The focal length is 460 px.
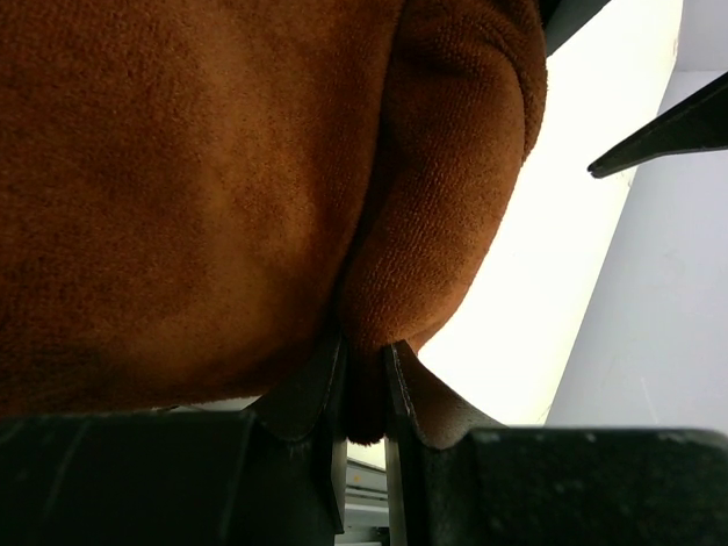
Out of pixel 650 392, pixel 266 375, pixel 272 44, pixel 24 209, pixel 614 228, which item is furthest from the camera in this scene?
pixel 614 228

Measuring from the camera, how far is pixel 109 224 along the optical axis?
0.08 m

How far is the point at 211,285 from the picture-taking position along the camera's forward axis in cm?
10.2

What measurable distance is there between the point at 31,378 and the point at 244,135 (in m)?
0.06

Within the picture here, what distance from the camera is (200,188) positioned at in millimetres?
96

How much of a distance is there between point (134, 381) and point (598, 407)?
0.61 metres

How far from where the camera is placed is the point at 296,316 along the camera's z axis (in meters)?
0.13

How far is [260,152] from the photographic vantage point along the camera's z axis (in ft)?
0.36

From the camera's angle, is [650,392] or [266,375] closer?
[266,375]

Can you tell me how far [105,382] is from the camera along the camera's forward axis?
0.09 meters

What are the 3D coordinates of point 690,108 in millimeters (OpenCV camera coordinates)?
(73, -37, 101)

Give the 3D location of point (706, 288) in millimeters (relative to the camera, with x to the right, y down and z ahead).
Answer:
(442, 20, 575)

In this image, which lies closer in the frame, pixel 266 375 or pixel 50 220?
pixel 50 220

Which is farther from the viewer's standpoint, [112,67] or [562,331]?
[562,331]

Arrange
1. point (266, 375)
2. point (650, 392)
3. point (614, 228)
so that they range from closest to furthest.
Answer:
1. point (266, 375)
2. point (650, 392)
3. point (614, 228)

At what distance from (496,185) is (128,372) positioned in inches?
4.13

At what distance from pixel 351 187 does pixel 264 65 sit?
0.131ft

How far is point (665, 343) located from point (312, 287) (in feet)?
1.96

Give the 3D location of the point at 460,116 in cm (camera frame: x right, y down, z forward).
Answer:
(2.7, -4.3, 12.6)

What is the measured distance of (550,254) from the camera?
0.39 metres

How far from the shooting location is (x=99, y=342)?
3.19 inches

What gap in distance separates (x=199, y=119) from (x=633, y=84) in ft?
1.81

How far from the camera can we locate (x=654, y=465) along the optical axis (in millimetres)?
31
